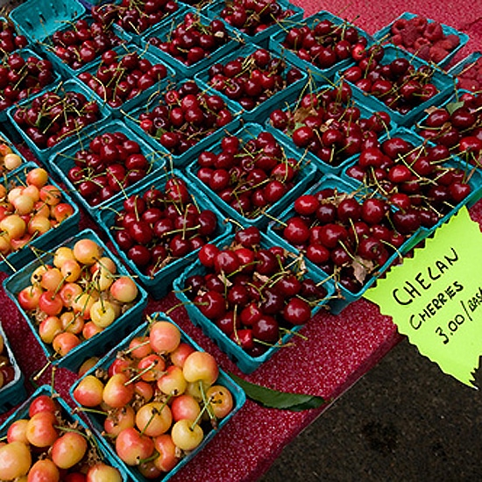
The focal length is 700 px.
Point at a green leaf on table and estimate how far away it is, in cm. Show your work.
Pixel: (278, 397)
Opposite edges: (230, 375), (319, 407)
Apparent size = √((319 - 230)² + (407 - 375)²) = 95 px
True size ≈ 7.5 cm
Distance = focal length × true size / apparent size = 700 × 7.5 / 95 = 55.3 cm
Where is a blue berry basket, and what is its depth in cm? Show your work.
Pixel: (222, 336)
Opposite edges: (192, 321), (334, 291)
Apparent size = √((334 - 192)² + (321 - 291)²) = 145 px
True size ≈ 11.4 cm
Distance = focal length × true size / apparent size = 700 × 11.4 / 145 = 55.0 cm
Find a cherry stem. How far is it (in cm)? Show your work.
Pixel: (207, 401)
Opposite edges: (199, 380), (213, 421)
Apparent size = √((213 - 199)² + (421 - 380)²) = 43 px
True size ≈ 3.0 cm
Distance = focal length × true size / apparent size = 700 × 3.0 / 43 = 48.8 cm
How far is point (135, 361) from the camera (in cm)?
53.0
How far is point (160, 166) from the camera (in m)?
0.653
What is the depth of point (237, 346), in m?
0.530
